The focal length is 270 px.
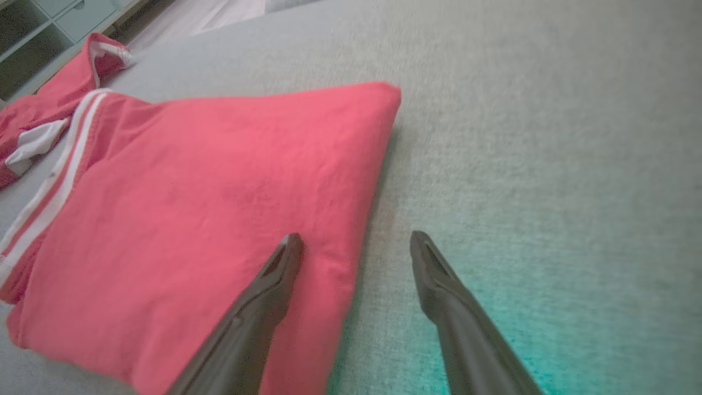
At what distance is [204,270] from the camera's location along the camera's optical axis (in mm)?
104

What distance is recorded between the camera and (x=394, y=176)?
0.13 meters

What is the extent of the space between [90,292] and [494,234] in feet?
0.59

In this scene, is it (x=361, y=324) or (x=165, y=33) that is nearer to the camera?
(x=361, y=324)

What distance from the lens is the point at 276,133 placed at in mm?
128

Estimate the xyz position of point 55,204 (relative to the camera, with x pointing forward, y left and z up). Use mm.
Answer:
(156, 180, 9)

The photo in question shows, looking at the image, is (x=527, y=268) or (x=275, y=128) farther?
(x=275, y=128)

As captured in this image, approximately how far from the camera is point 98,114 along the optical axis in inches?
6.68

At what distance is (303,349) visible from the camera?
3.71 inches

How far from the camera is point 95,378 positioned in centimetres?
13.8

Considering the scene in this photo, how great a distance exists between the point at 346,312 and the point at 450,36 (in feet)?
0.60

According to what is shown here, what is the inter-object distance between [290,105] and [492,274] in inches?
4.79

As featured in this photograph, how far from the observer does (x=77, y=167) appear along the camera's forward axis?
16.2 centimetres

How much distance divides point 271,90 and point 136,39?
2.46 meters

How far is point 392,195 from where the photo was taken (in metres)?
0.13

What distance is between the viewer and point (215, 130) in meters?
0.14

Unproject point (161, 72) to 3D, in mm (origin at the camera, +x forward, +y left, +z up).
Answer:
(299, 216, 168)

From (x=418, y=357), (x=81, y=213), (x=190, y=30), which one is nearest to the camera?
(x=418, y=357)

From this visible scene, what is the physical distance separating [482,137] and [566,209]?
4.8 cm

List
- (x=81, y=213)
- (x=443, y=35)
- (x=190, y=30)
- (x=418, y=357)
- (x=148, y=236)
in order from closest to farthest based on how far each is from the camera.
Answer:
(x=418, y=357), (x=148, y=236), (x=81, y=213), (x=443, y=35), (x=190, y=30)

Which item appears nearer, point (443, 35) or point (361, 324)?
point (361, 324)

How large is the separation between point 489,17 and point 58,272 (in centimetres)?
29.7

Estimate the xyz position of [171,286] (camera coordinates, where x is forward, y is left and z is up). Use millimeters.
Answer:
(103, 69, -26)
